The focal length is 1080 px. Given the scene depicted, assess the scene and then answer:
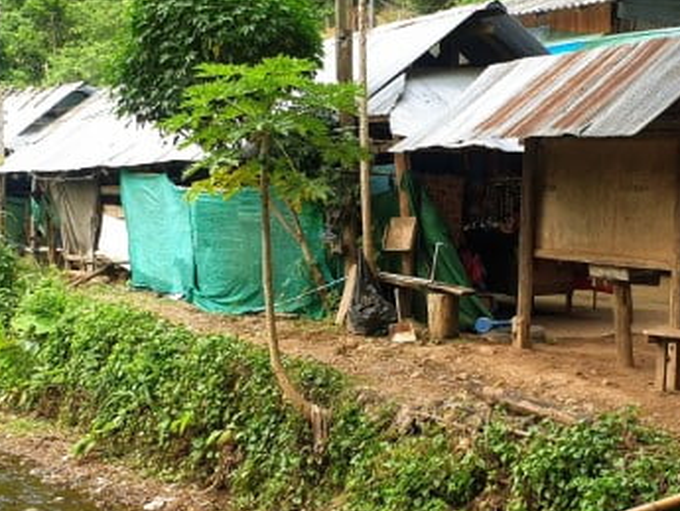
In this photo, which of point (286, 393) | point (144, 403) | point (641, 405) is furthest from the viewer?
point (144, 403)

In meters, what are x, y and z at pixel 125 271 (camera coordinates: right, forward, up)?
(-3.64, 18.78, -0.28)

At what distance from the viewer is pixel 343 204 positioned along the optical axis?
12.7 metres

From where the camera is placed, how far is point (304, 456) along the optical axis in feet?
31.8

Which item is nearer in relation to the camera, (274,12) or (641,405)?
(641,405)

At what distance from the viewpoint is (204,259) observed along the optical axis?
1499 cm

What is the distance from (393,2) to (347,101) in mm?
22152

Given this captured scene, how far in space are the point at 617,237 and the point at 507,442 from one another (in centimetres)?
249

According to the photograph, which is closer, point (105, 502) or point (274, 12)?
point (105, 502)

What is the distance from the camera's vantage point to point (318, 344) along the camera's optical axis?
1176 centimetres

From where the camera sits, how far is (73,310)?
15089mm

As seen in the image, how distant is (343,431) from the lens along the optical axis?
31.0ft

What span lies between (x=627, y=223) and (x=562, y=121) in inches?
42.8

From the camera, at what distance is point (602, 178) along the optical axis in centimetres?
966

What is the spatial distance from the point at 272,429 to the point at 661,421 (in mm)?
3850

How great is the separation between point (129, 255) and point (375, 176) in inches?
234

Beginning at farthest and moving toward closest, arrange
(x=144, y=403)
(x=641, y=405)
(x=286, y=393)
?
(x=144, y=403), (x=286, y=393), (x=641, y=405)

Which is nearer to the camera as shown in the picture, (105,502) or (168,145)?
(105,502)

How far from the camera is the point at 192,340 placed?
12344mm

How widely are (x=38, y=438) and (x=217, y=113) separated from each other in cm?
537

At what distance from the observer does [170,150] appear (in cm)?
1557

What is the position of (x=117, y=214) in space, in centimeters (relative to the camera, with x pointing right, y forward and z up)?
(-377, 1880, 70)

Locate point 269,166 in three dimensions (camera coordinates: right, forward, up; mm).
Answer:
(-651, 10149, 823)
